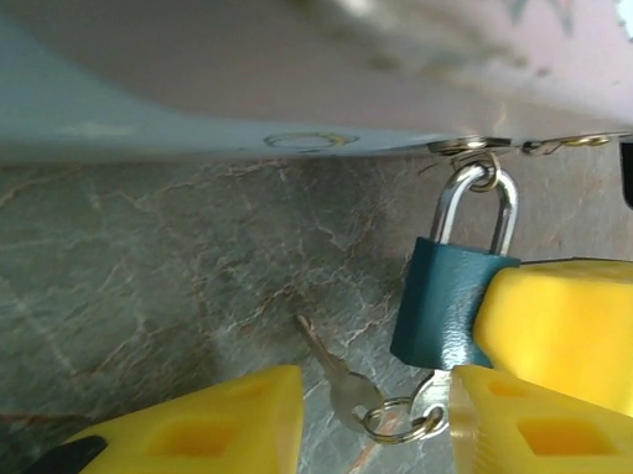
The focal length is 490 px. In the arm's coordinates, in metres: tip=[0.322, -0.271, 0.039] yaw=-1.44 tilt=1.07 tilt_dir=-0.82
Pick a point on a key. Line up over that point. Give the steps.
Key: pixel (336, 378)
Going straight down, the gripper lands at: (277, 369)
Offset right in the image ≈ 0.009 m
Offset up in the image ≈ -0.002 m
Image right, in the arm's axes = (cos(yaw), sin(yaw)) = (cos(-1.44), sin(-1.44)) = (0.130, -0.991)
Image up, in the arm's axes = (-sin(yaw), cos(yaw)) = (0.991, 0.130)
Move = offset right × image right + offset up × image up = 0.009 × (0.130, -0.991) + (-0.002) × (0.991, 0.130) = (-0.001, -0.009) m
Goal = tip + move = (0.322, -0.271) + (-0.001, -0.009) = (0.321, -0.280) m
Distance to move = √((-0.001)² + (-0.009)²) = 0.009 m
Lined up to begin with (within 0.02 m)? 0.009 < 0.02, so yes
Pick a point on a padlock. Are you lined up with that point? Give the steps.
Padlock: pixel (444, 300)
Going straight down, the gripper lands at: (277, 369)
Offset right in the image ≈ 0.006 m
Offset up in the image ≈ 0.017 m
Image right, in the arm's axes = (cos(yaw), sin(yaw)) = (cos(-1.44), sin(-1.44)) = (0.130, -0.991)
Image up, in the arm's axes = (-sin(yaw), cos(yaw)) = (0.991, 0.130)
Move = offset right × image right + offset up × image up = 0.006 × (0.130, -0.991) + 0.017 × (0.991, 0.130) = (0.018, -0.004) m
Goal = tip + move = (0.322, -0.271) + (0.018, -0.004) = (0.340, -0.275) m
Distance to move = √(0.018² + (-0.004)²) = 0.018 m
Lined up (within 0.02 m)? 0.018 < 0.02, so yes
